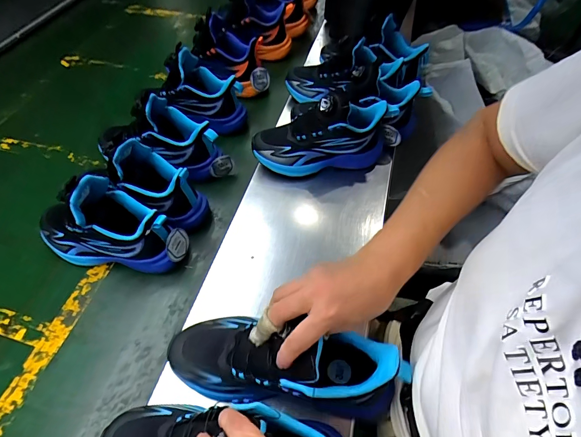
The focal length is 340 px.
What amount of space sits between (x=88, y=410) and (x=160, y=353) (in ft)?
0.324

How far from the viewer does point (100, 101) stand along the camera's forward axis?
72.0cm

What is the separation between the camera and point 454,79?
953mm

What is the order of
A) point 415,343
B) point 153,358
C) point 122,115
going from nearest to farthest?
point 415,343
point 153,358
point 122,115

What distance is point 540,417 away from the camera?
18.8 cm

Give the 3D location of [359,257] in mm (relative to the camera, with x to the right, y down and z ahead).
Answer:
(66, 37, 322)

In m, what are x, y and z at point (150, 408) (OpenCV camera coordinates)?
(-0.148, 0.200, 0.354)

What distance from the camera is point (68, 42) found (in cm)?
100.2

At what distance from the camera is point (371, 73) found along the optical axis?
21.68 inches

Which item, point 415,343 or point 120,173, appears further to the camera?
point 120,173

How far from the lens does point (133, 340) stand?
0.458m

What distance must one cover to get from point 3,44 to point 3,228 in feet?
2.161

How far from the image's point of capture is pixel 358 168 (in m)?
0.601

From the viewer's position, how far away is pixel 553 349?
189 millimetres

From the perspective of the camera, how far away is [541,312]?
190mm

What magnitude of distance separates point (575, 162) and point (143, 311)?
1.654 feet

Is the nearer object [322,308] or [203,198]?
[322,308]

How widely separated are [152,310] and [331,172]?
1.187 ft

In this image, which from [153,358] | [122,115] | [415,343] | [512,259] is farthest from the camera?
[122,115]

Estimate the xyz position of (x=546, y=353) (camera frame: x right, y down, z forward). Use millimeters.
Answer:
(145, 76, 191)

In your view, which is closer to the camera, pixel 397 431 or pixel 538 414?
pixel 538 414

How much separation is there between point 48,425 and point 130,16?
1.036 metres

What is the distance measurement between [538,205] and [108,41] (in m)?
1.192
